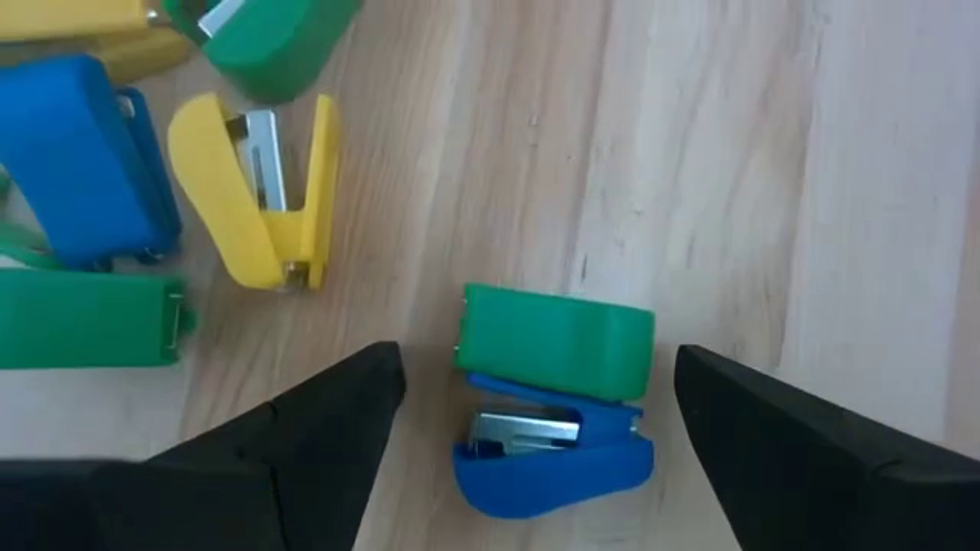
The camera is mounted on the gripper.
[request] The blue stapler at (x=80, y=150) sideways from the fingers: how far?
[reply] 71 mm to the left
